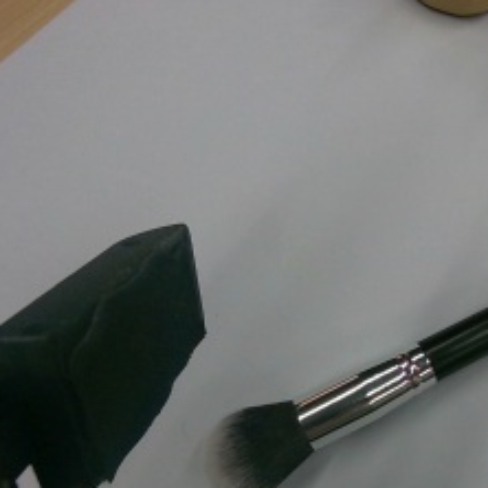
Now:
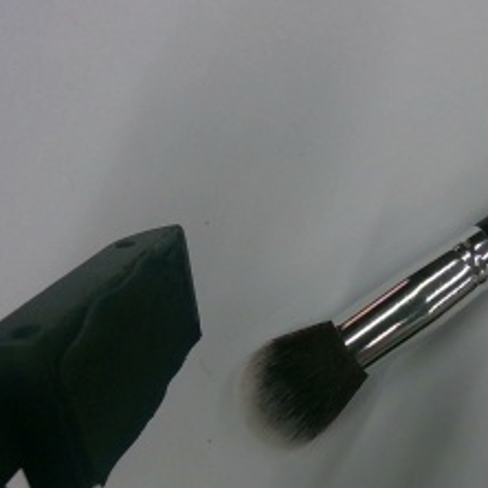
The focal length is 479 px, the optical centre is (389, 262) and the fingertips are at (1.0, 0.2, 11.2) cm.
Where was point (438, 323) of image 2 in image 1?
[376, 414]
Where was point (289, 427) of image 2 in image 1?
[240, 482]
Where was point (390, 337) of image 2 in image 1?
[336, 419]
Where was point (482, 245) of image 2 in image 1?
[418, 358]
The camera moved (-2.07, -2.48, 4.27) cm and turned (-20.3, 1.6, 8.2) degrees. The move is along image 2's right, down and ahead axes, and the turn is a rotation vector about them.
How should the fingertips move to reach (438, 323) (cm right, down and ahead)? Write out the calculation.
Same point in image 1: (376, 414)
Lens distortion: small
Without the rotation = (376, 414) rotated by (20.3, -1.6, -8.2) degrees = (372, 241)
Parallax in y = 241 - 323 = -82 px
Pixels from centre = 241 - 262 = -21 px
Depth = (focal length · move down - pixels from centre · move ahead) / parallax = (479 · (-2.48) - (-21) · 4.27) / (-82) = (-1187.92 - (-89.67)) / (-82) = -1098.25 / (-82) = 13.4 cm
Right of the camera = (x - centre x) · depth / focal length = (438 - 389) · 13.4 / 479 = 1.4 cm
Down from the camera = (y - centre y) · depth / focal length = (323 - 262) · 13.4 / 479 = 1.7 cm
Offset = (right, down, depth) - fingertips = (1.4, 1.7, 13.4) - (1.0, 0.2, 11.2) = (0.4, 1.5, 2.2) cm
If I closed now, would that point be between the fingertips? no
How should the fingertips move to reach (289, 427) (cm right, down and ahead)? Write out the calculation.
Same point in image 1: (240, 482)
Lens distortion: small
Without the rotation = (240, 482) rotated by (20.3, -1.6, -8.2) degrees = (259, 318)
Parallax in y = 318 - 427 = -109 px
Pixels from centre = 318 - 262 = 56 px
Depth = (focal length · move down - pixels from centre · move ahead) / parallax = (479 · (-2.48) - 56 · 4.27) / (-109) = (-1187.92 - 239.12) / (-109) = -1427.04 / (-109) = 13.1 cm
Right of the camera = (x - centre x) · depth / focal length = (289 - 389) · 13.1 / 479 = -2.7 cm
Down from the camera = (y - centre y) · depth / focal length = (427 - 262) · 13.1 / 479 = 4.5 cm
Offset = (right, down, depth) - fingertips = (-2.7, 4.5, 13.1) - (1.0, 0.2, 11.2) = (-3.7, 4.3, 1.9) cm
If I closed now, would that point be between the fingertips? no
